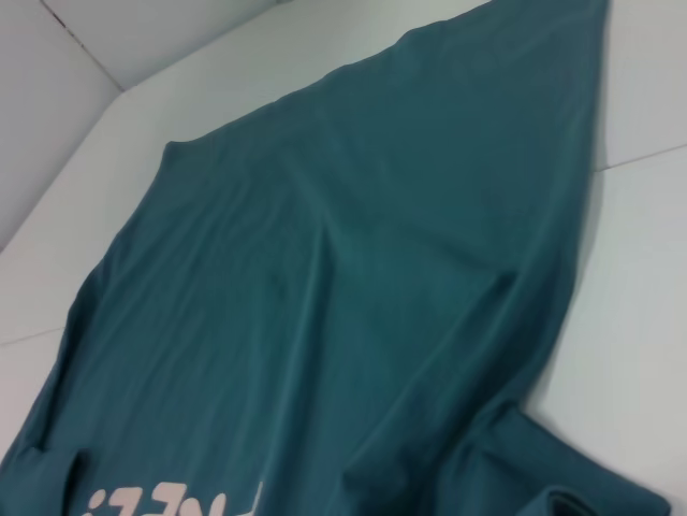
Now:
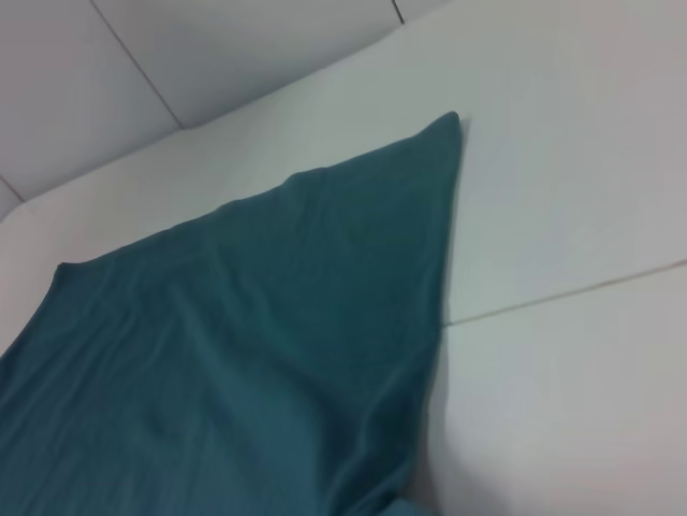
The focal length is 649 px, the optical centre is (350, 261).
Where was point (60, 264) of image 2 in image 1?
[168, 143]
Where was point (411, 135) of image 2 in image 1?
out of view
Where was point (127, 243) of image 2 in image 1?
[232, 119]
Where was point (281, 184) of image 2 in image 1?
[394, 44]
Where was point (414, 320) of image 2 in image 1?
[562, 168]
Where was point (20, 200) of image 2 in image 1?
[120, 90]
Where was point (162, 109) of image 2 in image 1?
out of view
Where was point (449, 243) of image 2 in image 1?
[600, 84]
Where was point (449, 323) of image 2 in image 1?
[605, 166]
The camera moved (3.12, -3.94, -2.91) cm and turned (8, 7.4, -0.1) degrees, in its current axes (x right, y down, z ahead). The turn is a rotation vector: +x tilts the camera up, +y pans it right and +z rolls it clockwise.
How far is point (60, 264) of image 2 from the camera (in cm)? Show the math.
In image 1: (168, 143)
Lens distortion: small
Without the rotation = (168, 143) rotated by (-8, -7.4, 0.1) degrees = (77, 231)
Shift in y = 231 - 264 = -33 px
Pixels from centre = 231 - 261 = -30 px
Depth = (focal length * move down - pixels from centre * move ahead) / shift = (649 * (-3.94) - (-30) * (-2.91)) / (-33) = (-2557.06 - 87.3) / (-33) = -2644.36 / (-33) = 80.1 cm
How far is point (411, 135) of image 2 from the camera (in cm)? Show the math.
In image 1: out of view, so can't triangulate
Estimated depth ~ 64.1 cm
